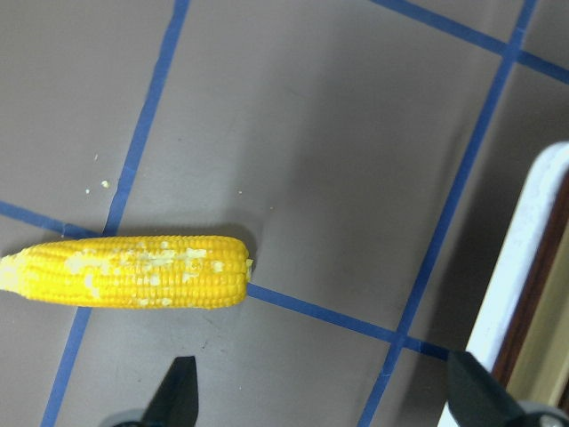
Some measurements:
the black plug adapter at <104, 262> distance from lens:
no black plug adapter in this image
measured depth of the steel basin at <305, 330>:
can't see any steel basin
